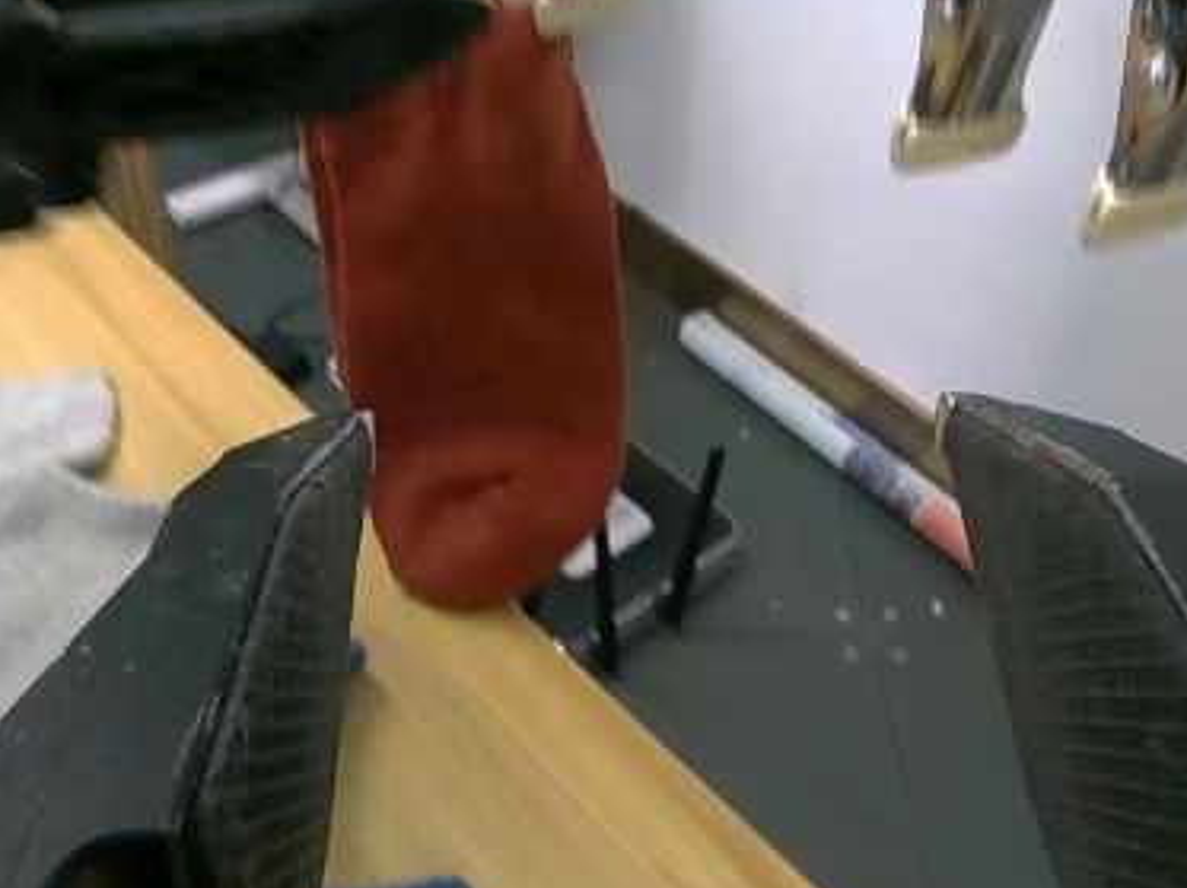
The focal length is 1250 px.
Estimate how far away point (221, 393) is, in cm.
46.0
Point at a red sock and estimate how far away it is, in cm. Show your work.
Location: (466, 205)
Opposite edges: (336, 333), (619, 290)
Size in pixels = sqrt((619 - 336)^2 + (333 - 290)^2) = 286 px
True size: about 8.3 cm
Distance from the camera = focal length * true size / size in pixels = 1250 * 8.3 / 286 = 36.3 cm
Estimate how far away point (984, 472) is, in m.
0.097
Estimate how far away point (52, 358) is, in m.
0.473
